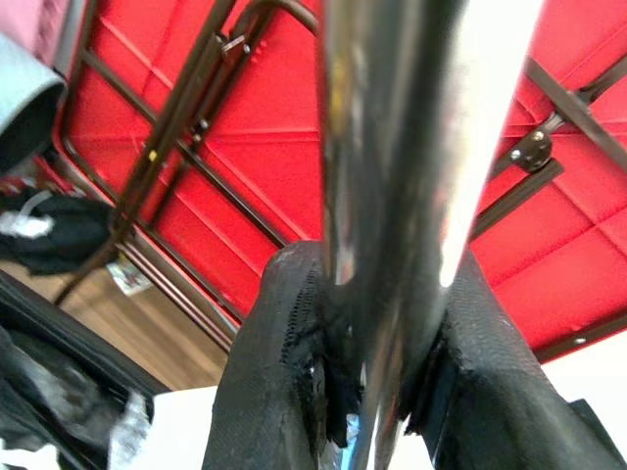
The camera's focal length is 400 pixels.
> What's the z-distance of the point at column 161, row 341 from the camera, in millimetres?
891 mm.
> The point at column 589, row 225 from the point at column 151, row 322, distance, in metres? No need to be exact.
0.85 m.
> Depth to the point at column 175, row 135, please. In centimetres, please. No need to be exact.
59 cm.
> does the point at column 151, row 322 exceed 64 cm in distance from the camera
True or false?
True.
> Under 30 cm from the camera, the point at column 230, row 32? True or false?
False.
